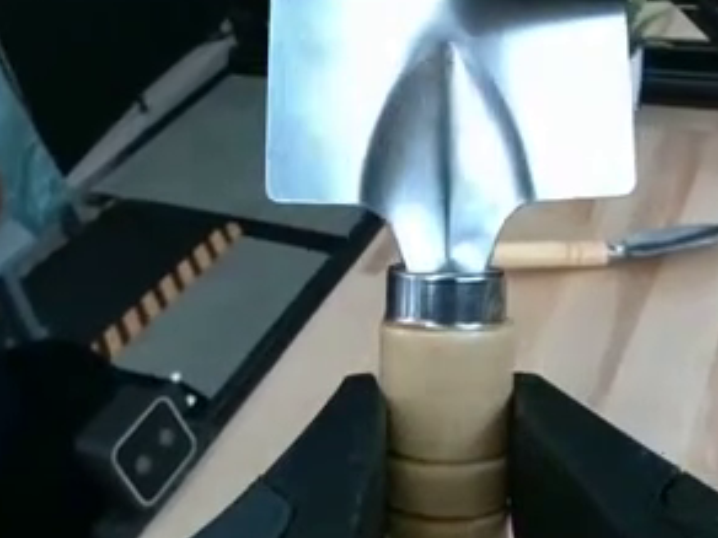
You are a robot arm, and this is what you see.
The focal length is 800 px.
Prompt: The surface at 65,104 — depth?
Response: 2.814 m.

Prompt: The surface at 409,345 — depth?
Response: 0.096 m.

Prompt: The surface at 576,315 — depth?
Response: 0.449 m.

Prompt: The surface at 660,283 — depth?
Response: 0.454 m.

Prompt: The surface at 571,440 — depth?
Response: 0.083 m.

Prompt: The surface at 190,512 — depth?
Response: 0.401 m.

